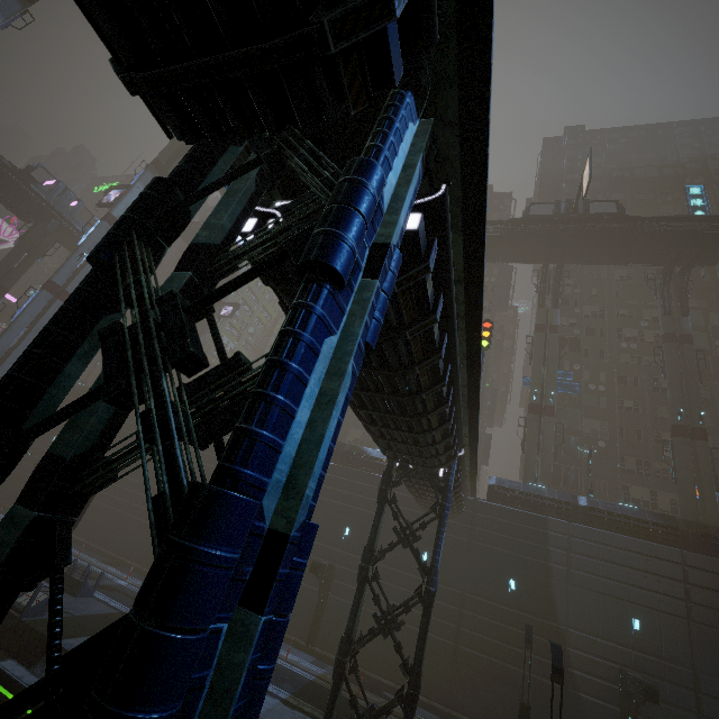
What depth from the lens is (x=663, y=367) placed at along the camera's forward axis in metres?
31.8

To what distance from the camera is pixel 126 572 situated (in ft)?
88.4

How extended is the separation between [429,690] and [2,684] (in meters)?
20.9

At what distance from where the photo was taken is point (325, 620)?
24906 millimetres

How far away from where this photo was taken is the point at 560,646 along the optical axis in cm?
1248

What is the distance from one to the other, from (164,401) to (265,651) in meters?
1.86

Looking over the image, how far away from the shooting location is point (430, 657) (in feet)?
73.6

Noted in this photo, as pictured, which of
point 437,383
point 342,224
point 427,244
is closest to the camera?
point 342,224

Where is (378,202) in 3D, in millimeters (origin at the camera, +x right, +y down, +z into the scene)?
(179, -1514, 3473)

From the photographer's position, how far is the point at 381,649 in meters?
23.3

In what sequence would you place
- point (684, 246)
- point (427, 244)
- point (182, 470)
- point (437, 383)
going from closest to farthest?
point (182, 470) < point (427, 244) < point (437, 383) < point (684, 246)

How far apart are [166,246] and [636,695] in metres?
27.9

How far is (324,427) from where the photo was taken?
3.00m

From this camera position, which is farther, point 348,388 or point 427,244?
point 427,244

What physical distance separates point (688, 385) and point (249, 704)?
3996cm

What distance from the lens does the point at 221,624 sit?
203 cm

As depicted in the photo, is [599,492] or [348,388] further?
[599,492]

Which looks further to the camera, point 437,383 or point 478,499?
point 478,499

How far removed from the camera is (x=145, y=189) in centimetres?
416

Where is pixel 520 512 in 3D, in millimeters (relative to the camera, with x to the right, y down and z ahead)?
(11197, 10651, 24969)

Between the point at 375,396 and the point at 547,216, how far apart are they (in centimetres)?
3580

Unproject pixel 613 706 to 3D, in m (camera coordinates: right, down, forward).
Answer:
(13.75, 18.72, 19.42)

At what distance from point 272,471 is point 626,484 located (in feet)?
138
